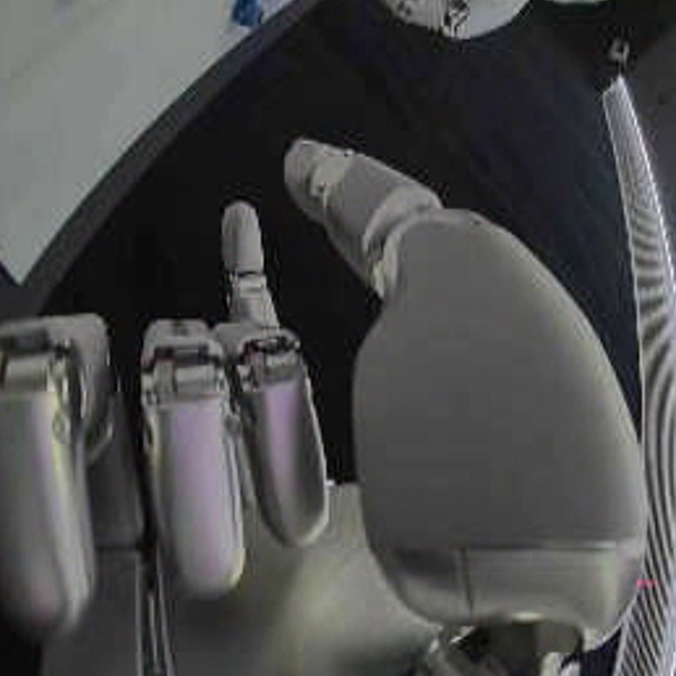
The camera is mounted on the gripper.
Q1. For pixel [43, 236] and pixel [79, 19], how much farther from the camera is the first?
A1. 69 millimeters behind.

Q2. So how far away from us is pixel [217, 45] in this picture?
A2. Approximately 244 millimeters.

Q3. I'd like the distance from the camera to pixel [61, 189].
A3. The depth is 167 millimeters.

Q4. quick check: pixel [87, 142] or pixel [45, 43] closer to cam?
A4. That would be pixel [45, 43].

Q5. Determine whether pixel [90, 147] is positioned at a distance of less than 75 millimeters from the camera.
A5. No.

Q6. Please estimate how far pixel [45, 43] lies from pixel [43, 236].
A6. About 113 millimeters, straight-line.

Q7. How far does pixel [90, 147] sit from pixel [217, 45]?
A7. 137 millimeters

